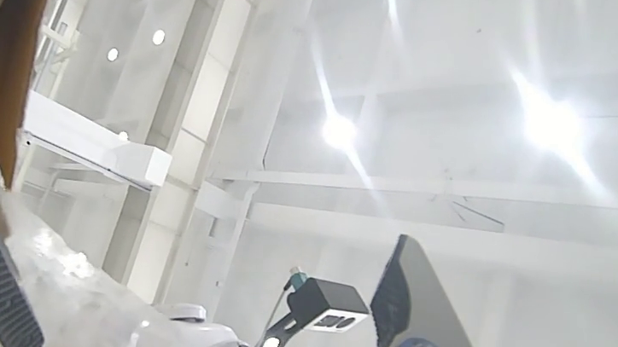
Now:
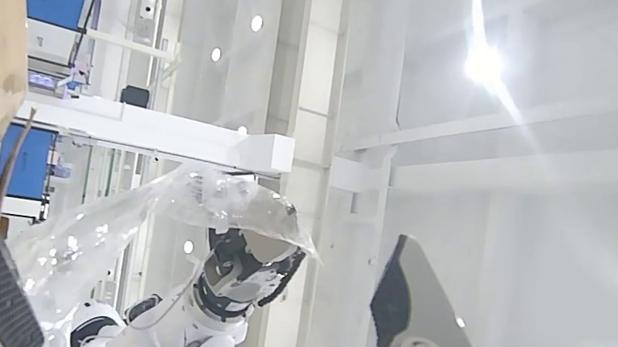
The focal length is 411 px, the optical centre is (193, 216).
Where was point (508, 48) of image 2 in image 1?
[360, 123]
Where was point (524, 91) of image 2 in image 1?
[366, 161]
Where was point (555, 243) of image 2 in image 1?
[363, 288]
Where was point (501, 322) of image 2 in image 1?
out of view
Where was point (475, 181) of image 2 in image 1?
[313, 226]
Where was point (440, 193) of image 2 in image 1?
[284, 230]
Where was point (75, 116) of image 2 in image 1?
out of view
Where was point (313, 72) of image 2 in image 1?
[201, 99]
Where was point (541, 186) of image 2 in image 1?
[361, 239]
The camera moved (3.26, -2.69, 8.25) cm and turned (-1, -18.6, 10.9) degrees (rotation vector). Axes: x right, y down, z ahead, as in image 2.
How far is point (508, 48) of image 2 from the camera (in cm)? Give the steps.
Same point in image 1: (360, 123)
Lens distortion: too large to triangulate
Estimated depth: about 371.9 cm
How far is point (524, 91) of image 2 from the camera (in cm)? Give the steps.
Same point in image 1: (366, 161)
Lens distortion: too large to triangulate
Estimated depth: about 362.2 cm
